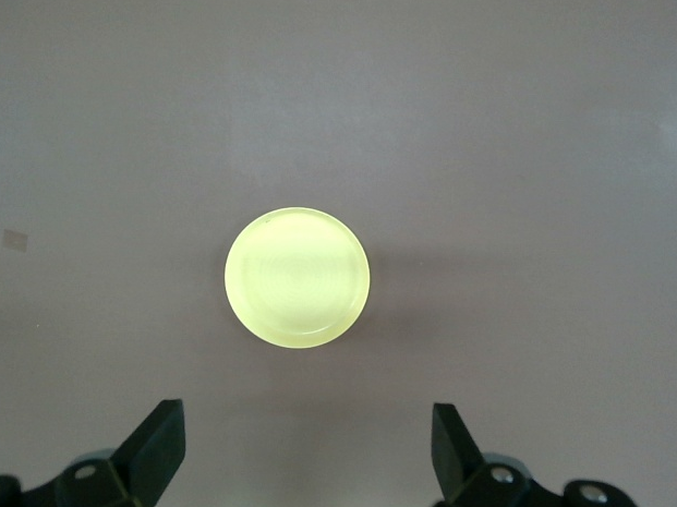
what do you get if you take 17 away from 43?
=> 43 minus 17 is 26.
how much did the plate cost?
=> can't tell from the photo
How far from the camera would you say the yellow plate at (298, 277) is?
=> 55.8 centimeters
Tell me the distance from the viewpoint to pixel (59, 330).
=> 56.4 centimeters
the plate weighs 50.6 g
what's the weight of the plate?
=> the plate weighs 50.6 g.
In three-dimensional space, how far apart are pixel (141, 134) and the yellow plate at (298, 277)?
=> 26.7 centimeters
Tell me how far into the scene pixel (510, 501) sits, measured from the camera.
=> 9.4 centimeters
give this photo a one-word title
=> plate
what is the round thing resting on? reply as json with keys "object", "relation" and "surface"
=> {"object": "plate", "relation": "on", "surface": "plain grey surface"}
